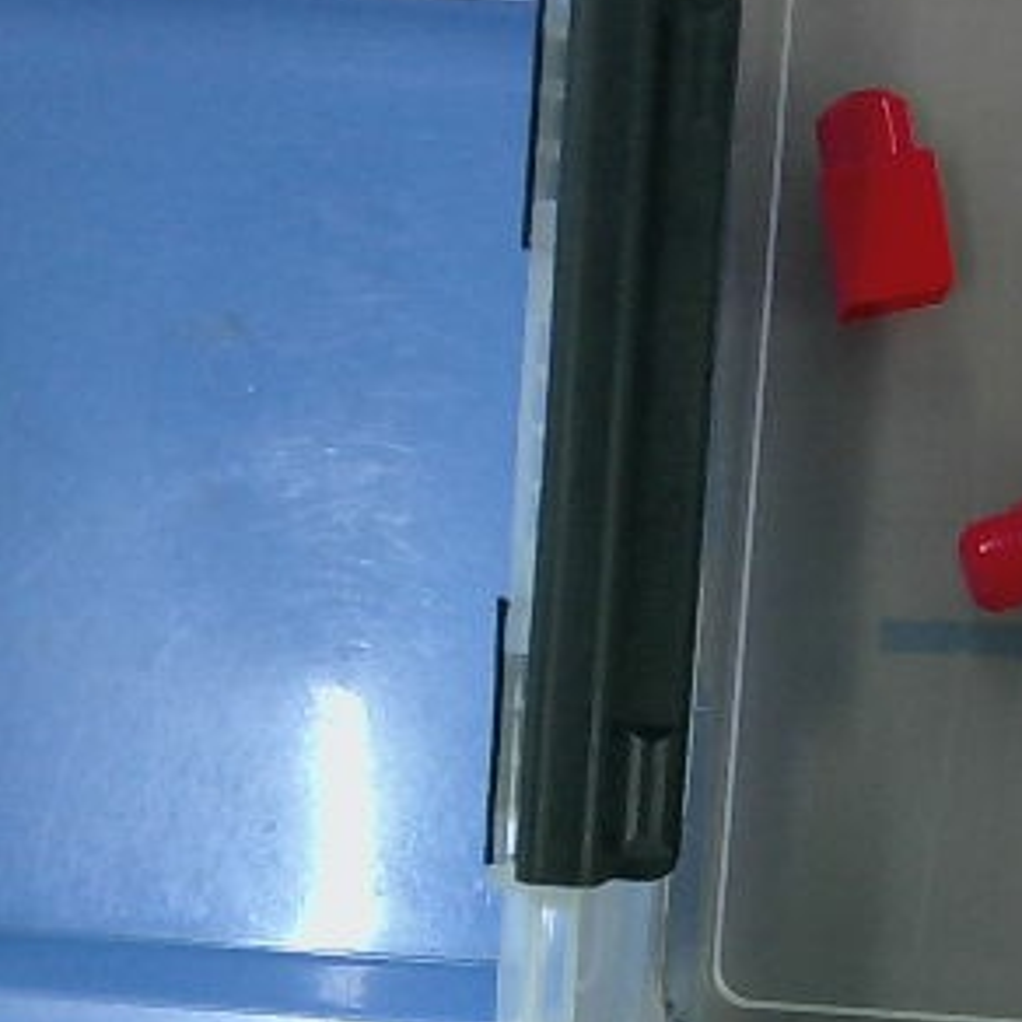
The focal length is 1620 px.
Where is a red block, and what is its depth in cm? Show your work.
Pixel: (883, 183)
Edge pixels: (866, 93), (898, 311)
Apparent size = √((898 - 866)² + (311 - 93)²) = 220 px
Physical size ≈ 6.0 cm
Depth = focal length · physical size / apparent size = 1620 · 6.0 / 220 = 44.2 cm
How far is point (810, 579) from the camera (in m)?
0.48
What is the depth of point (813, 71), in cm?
47.0
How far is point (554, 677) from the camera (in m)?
0.31
